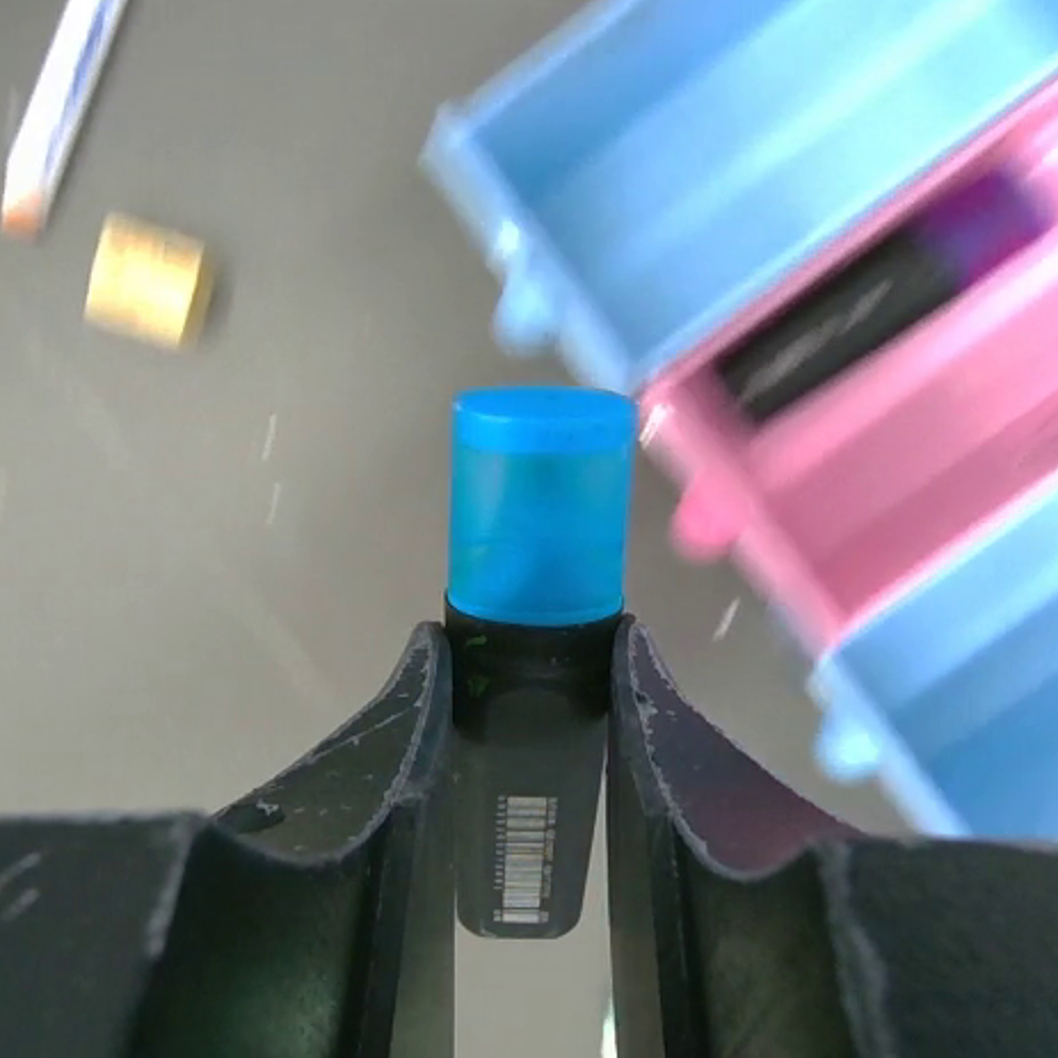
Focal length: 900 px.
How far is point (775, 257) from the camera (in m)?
0.27
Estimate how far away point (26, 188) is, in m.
0.28
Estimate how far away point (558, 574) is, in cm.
12.2
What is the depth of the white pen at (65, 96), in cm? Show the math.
Real span ≈ 1.7 cm
Endpoints: (34, 85), (87, 105)
Apparent span = sqrt((87 - 34)^2 + (105 - 85)^2) = 57 px
Distance = focal length * real span / apparent span = 900 * 1.7 / 57 = 26.8 cm
